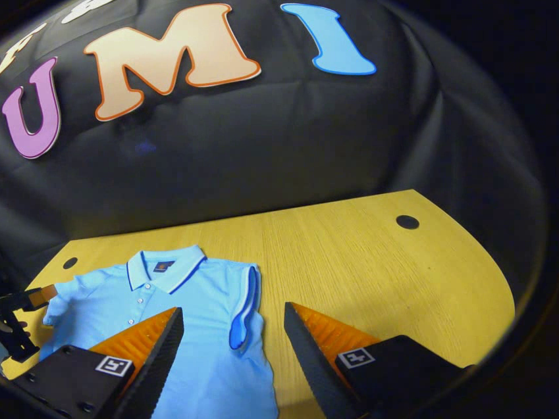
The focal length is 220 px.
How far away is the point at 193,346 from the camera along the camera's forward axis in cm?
19.2

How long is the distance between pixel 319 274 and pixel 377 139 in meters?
0.39

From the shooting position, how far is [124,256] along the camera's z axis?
0.37 metres

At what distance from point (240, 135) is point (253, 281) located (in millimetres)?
303

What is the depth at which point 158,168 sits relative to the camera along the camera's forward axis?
38.0 centimetres

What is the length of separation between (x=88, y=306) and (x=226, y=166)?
16.69 inches

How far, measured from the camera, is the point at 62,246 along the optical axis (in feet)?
1.28

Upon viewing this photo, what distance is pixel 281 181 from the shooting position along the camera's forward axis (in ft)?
1.51

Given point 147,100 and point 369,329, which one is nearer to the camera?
point 369,329

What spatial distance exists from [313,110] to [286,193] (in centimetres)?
21.6

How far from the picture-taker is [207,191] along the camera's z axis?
1.434 ft

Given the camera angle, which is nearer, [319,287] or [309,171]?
[319,287]

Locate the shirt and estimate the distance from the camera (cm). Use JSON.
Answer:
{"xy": [196, 320], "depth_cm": 23.2}

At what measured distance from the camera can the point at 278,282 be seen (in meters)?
0.30

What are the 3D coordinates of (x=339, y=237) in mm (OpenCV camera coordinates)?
(115, 57, 384)

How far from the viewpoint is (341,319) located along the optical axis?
0.23 meters

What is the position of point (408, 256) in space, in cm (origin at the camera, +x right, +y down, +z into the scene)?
(23.2, 8.6, 31.0)
